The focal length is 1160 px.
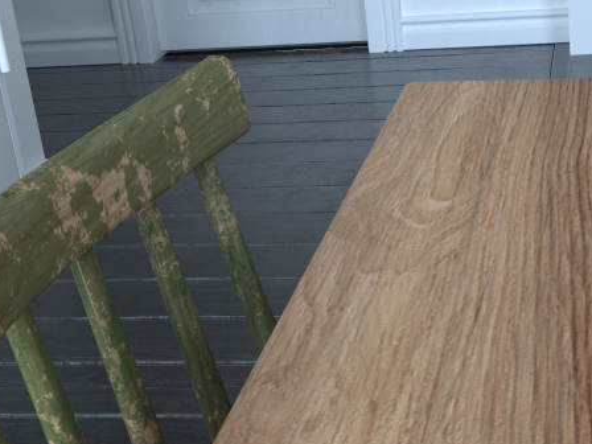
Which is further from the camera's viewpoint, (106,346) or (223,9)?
(223,9)

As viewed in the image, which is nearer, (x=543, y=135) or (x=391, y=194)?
(x=391, y=194)

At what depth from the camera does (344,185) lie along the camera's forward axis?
2879 mm

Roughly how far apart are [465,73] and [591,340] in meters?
3.18

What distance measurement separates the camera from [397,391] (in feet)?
1.82

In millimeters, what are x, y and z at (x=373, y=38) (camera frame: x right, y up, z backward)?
(270, 640, -4043)

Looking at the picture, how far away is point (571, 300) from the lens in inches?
24.4

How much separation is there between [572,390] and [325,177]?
241 centimetres

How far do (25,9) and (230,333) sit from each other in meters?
2.50

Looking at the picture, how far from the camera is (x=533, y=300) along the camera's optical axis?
24.5 inches

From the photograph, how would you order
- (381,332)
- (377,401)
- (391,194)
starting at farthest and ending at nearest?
(391,194)
(381,332)
(377,401)

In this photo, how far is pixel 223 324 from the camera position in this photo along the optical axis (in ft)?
7.39

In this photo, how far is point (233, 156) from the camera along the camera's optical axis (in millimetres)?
3184

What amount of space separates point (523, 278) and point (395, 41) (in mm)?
3451

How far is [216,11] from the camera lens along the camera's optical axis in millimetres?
4235

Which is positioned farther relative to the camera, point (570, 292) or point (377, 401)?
point (570, 292)

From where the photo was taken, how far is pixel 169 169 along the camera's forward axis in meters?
0.70

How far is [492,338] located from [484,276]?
0.24 ft

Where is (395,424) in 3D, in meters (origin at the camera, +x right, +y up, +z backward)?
(0.05, -0.09, -0.53)

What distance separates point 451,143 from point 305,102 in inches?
107

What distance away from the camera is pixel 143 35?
4.24 m

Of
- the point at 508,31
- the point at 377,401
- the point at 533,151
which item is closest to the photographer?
the point at 377,401

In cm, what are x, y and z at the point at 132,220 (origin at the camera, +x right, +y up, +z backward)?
(-38, 1, -283)
